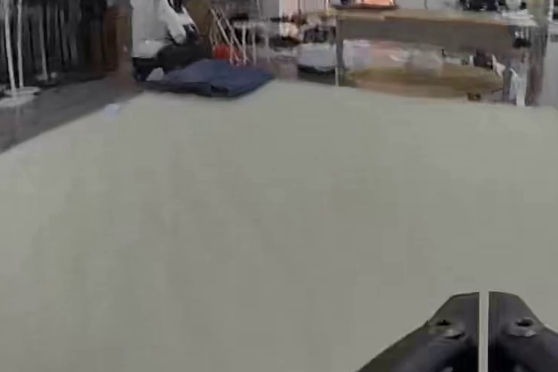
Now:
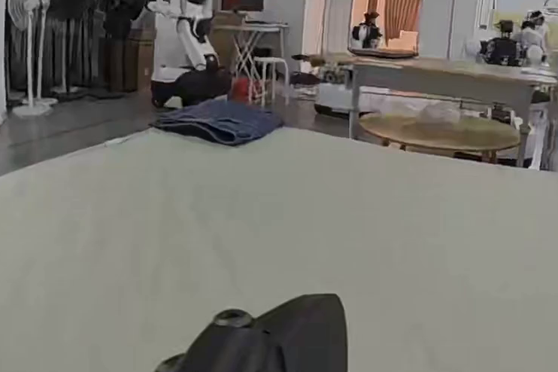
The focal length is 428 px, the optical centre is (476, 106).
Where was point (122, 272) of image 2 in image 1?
[139, 221]
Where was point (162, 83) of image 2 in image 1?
[143, 59]
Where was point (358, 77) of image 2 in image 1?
[341, 31]
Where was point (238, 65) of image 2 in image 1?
[217, 33]
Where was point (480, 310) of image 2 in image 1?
[485, 225]
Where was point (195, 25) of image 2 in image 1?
out of view
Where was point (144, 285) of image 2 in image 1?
[162, 230]
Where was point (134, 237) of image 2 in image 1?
[145, 189]
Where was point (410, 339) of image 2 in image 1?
[422, 253]
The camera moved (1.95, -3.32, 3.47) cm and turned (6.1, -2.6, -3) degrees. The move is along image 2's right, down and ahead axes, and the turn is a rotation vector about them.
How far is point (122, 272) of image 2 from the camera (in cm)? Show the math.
In image 1: (139, 221)
Lens distortion: too large to triangulate
Depth by eye ≈ 34.8 cm
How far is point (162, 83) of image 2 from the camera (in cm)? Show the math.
In image 1: (143, 59)
Lens distortion: too large to triangulate
Depth by eye ≈ 299.5 cm
